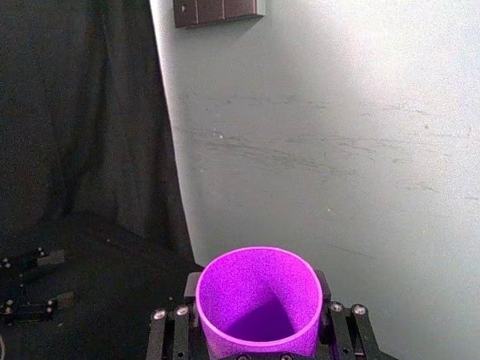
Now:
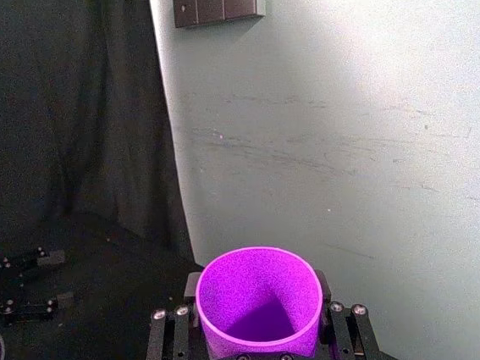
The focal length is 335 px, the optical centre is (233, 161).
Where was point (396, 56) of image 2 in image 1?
[396, 56]
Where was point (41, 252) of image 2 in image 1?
[41, 252]
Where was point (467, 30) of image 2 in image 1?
[468, 30]
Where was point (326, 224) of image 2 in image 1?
[326, 224]
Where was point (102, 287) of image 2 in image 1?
[102, 287]
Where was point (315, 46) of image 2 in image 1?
[315, 46]
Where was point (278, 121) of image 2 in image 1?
[278, 121]
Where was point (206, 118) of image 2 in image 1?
[207, 118]
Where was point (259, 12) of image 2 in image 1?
[259, 12]
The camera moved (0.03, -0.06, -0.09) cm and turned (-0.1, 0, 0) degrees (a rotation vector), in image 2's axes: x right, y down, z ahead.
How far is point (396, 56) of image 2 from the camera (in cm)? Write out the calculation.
In image 1: (396, 56)
Lens distortion: small
With the camera's turn undone = (396, 56) rotated by (0.1, 0, 0) degrees = (396, 55)
Parallax in y = 55 - 56 = -1 px, too small to triangulate
Depth ~ 60.1 cm
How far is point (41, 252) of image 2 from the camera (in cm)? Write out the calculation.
In image 1: (41, 252)
Lens distortion: small
With the camera's turn undone = (41, 252) rotated by (0.1, 0, 0) degrees = (41, 251)
Parallax in y = 251 - 252 = -1 px, too small to triangulate
Depth ~ 46.3 cm
